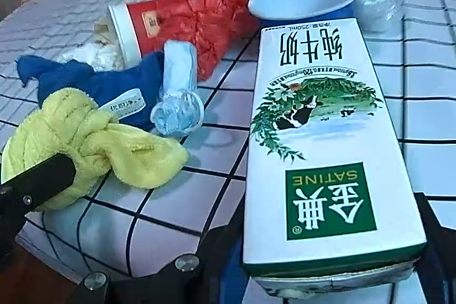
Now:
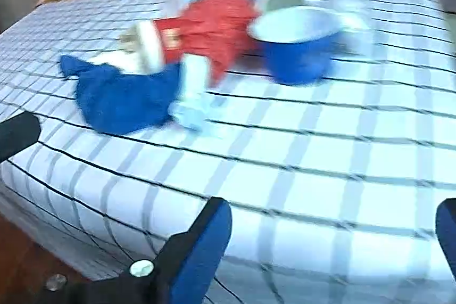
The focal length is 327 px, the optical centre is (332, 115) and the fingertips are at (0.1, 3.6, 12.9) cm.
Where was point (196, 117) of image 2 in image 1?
[179, 122]
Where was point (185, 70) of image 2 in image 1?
[166, 61]
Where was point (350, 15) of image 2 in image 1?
out of view
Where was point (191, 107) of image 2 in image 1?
[171, 109]
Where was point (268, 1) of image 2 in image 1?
out of view
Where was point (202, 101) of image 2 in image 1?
[185, 100]
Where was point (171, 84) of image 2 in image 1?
[150, 80]
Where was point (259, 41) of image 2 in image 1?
[259, 20]
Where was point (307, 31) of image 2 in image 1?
[319, 4]
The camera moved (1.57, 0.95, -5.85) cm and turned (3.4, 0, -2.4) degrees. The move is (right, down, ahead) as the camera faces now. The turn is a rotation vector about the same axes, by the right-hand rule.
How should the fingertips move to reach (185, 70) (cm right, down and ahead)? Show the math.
Match in image 1: (166, 61)
Lens distortion: too large to triangulate
Depth ≈ 25.4 cm
Right of the camera ≈ -12.4 cm
Down from the camera ≈ -3.8 cm
From the fingertips = (right, down, depth) - fingertips = (-12.4, -3.8, 25.4) - (0.1, 3.6, 12.9) = (-12.5, -7.4, 12.5) cm
Would the fingertips close on that exact spot? no
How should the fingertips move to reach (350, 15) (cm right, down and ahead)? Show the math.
Match in image 1: out of view, so can't triangulate
Depth ≈ 31.7 cm
Right of the camera ≈ 1.8 cm
Down from the camera ≈ -10.1 cm
From the fingertips = (right, down, depth) - fingertips = (1.8, -10.1, 31.7) - (0.1, 3.6, 12.9) = (1.7, -13.7, 18.8) cm
Would the fingertips close on that exact spot? no
